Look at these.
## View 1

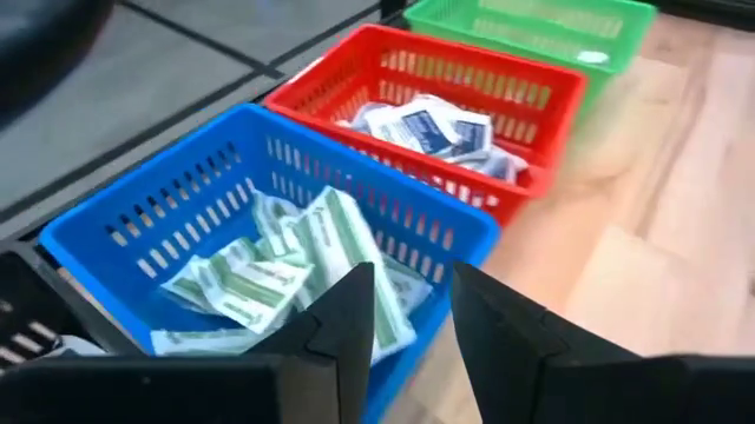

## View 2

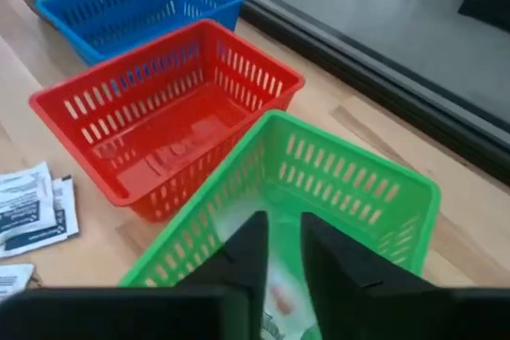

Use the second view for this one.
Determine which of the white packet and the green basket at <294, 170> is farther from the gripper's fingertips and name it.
the white packet
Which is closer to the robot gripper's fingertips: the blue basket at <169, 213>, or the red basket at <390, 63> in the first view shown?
the blue basket
